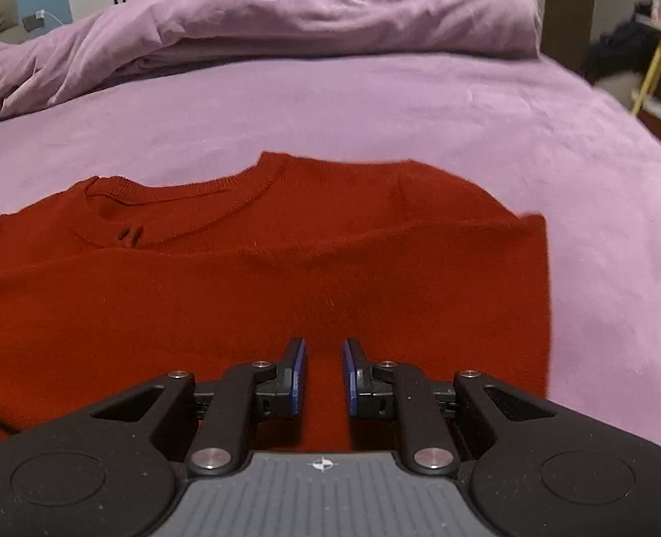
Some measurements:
How far does the camera sit from the rumpled lilac duvet near [268, 28] (millimetres)? Just the number.
551
how far away is the bed near [369, 108] from the camera in this shot
Measure in millimetres. Just the number.
362
Quick one: depth of pixel [142, 17] (millimetres)? Just the number.
554
what is distance of pixel [608, 412] to the camera
Measure in millimetres. Just the number.
121
From the camera, how far is pixel [618, 107] (millimetres)? Just the number.
392
